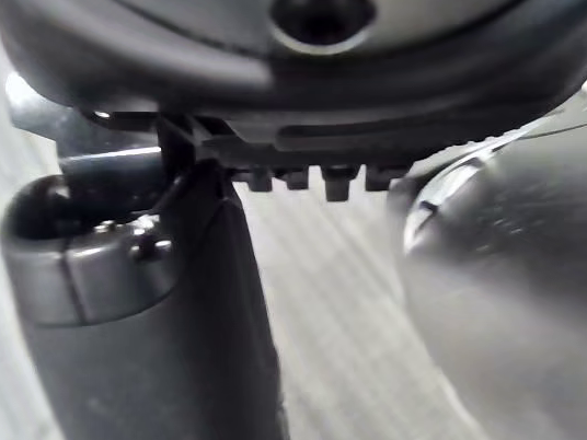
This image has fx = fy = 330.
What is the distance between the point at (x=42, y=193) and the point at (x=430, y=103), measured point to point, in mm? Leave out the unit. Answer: 65
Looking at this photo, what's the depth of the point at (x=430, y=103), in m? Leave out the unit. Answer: 0.054
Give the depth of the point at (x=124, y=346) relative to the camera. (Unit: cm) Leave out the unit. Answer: 5.1
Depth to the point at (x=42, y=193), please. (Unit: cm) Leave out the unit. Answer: 5.4
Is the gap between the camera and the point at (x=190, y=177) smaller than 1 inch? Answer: no
